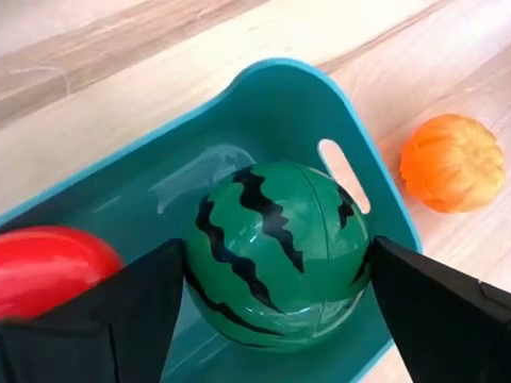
You're trying to reach the ball at [353, 261]. Move left or right? Tell me briefly.
Aligning the TCP with the ball at [353, 261] requires a shift to the right.

You're trying to reach the red tomato at [18, 270]. Move left or right? Tell me briefly.
Aligning the TCP with the red tomato at [18, 270] requires a shift to the left.

lateral delta fingertips to the striped watermelon at [273, 250]
Tell me briefly.
Relative to the jaws, the side-to-side position of the striped watermelon at [273, 250] is 0.1in left.

Estimate how far from the lens the striped watermelon at [273, 250] is. Tell me briefly.
From the lens, the striped watermelon at [273, 250] is about 3.5in away.

